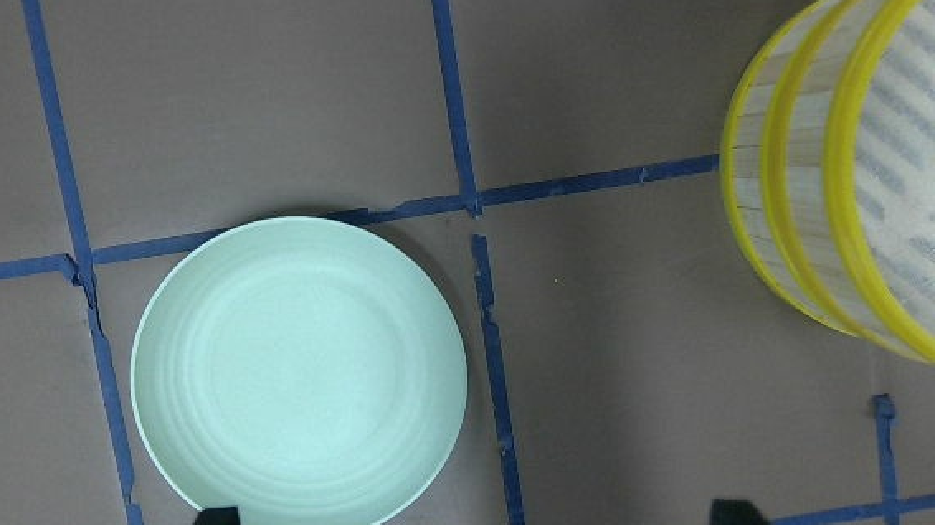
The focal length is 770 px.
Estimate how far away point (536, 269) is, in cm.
48.5
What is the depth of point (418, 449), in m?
0.483
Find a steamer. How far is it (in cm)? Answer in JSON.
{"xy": [803, 230], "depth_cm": 39.0}
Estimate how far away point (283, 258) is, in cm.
47.4
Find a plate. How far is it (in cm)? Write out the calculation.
Location: (298, 377)
Opposite edges: (151, 300), (448, 457)
Size in pixels = √((448 - 151)² + (457 - 300)²) = 336 px
Real size ≈ 20.5 cm
Depth = focal length · real size / size in pixels = 770 · 20.5 / 336 = 47.0 cm
